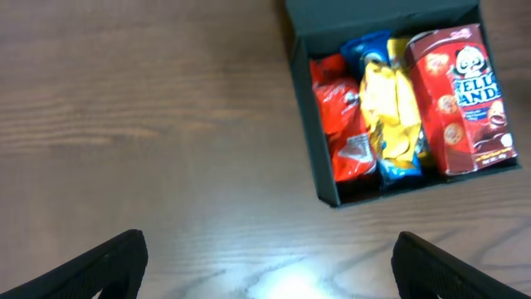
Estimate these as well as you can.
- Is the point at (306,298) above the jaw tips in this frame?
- no
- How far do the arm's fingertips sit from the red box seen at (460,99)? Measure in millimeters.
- 265 millimetres
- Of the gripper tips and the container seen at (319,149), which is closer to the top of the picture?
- the container seen at (319,149)
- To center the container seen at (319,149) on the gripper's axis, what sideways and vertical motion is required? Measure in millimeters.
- right by 57 millimetres and down by 57 millimetres
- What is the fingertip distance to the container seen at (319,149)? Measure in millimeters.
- 209 millimetres
